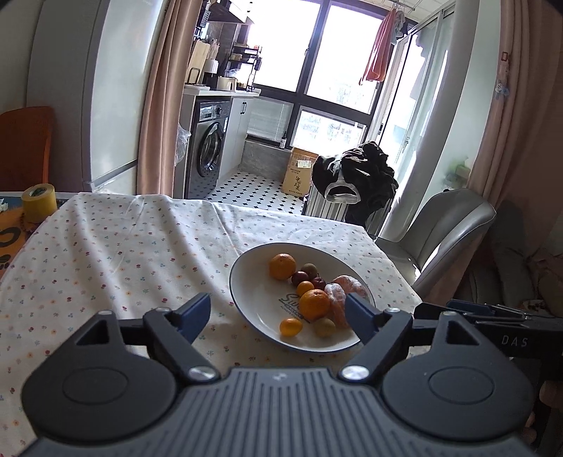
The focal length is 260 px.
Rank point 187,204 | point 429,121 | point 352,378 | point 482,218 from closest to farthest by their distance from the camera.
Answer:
point 352,378 → point 187,204 → point 482,218 → point 429,121

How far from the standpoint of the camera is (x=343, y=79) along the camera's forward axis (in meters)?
2.33

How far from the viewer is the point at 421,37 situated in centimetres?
144.2

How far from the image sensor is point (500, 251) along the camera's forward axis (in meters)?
1.03

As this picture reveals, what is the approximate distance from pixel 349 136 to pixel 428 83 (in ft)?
4.88

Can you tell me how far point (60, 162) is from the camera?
2.460ft

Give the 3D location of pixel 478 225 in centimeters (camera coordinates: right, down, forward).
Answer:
(77.1, -3.8, 79.1)

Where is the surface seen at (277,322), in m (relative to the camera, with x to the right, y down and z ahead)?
(-0.001, 0.114, 0.328)

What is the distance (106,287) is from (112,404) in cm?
30.6

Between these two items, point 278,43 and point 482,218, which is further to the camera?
point 278,43

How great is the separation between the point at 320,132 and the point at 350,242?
2474 mm

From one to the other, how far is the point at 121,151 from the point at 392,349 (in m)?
1.21

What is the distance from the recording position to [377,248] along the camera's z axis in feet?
1.90

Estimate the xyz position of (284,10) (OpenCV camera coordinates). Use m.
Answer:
(0.065, -2.448, 2.063)

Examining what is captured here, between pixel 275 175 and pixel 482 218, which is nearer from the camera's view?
pixel 482 218

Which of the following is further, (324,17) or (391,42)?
(324,17)

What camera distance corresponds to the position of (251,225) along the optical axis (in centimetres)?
53.0

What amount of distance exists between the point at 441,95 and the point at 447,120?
5.10 inches

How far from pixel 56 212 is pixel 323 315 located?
0.51 meters

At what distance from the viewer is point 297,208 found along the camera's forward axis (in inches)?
95.11

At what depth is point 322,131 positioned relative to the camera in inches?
107.22

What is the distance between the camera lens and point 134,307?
0.29 m

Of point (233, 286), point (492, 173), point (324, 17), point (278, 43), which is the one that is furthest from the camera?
point (278, 43)
